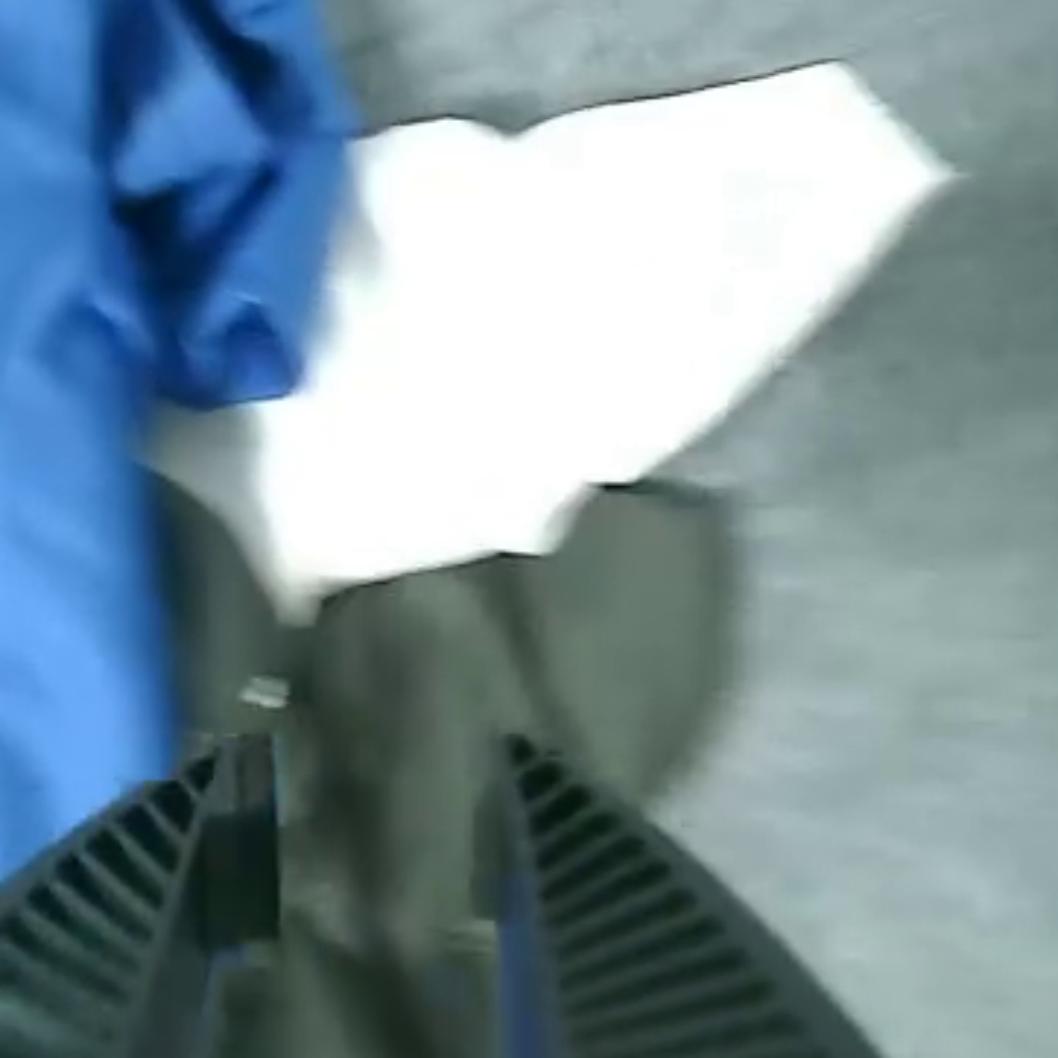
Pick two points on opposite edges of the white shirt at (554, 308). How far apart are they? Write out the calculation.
True size ~ 8.0 cm
Endpoints: (412, 124), (669, 457)
Size in the image = sqrt((669 - 412)**2 + (457 - 124)**2) = 421 px
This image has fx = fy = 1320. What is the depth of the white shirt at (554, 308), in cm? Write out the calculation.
Distance from the camera = focal length * true size / size in the image = 1320 * 8.0 / 421 = 25.1 cm
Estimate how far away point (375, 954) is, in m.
0.246
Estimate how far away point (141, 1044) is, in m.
0.092
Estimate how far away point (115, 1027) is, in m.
0.090
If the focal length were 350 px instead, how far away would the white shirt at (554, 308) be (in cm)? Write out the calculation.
Distance from the camera = focal length * true size / size in the image = 350 * 8.0 / 421 = 6.7 cm
